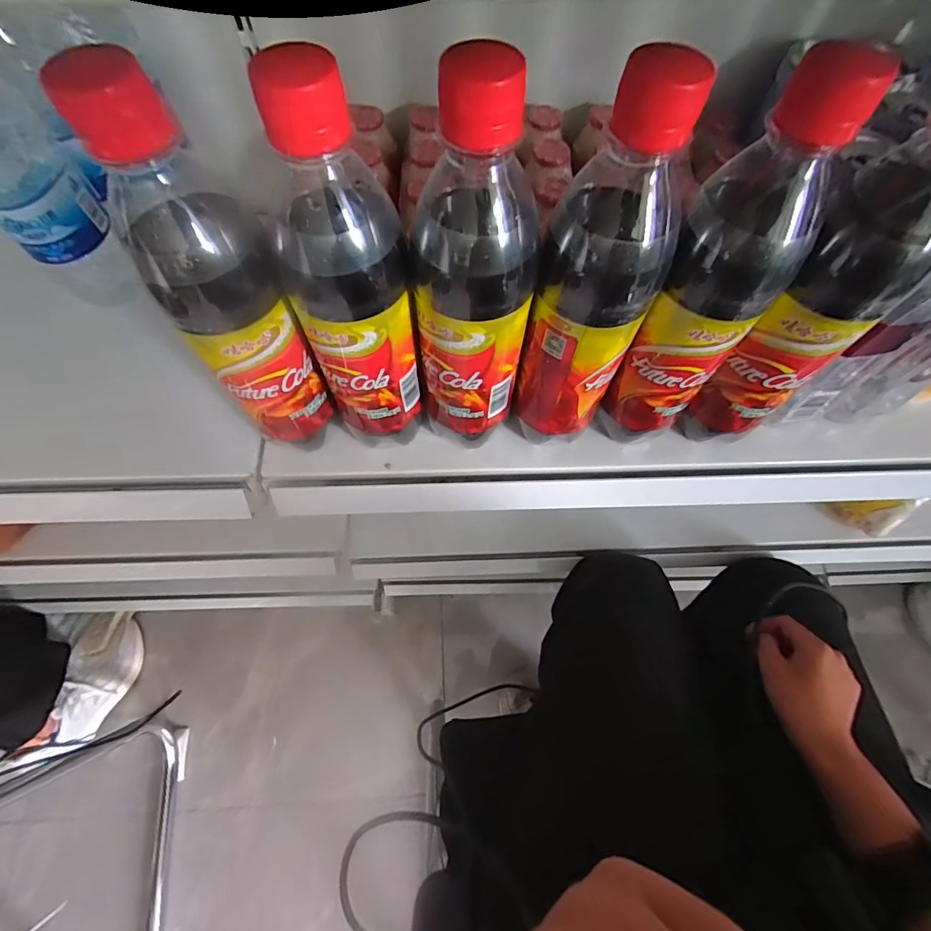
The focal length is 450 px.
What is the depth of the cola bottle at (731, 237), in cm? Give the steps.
Opposite edges: (841, 39), (650, 433)
Physical size ≈ 23.9 cm
Size in the image = √((841 - 650)² + (433 - 39)²) = 438 px
Depth = focal length × physical size / size in the image = 450 × 23.9 / 438 = 24.6 cm
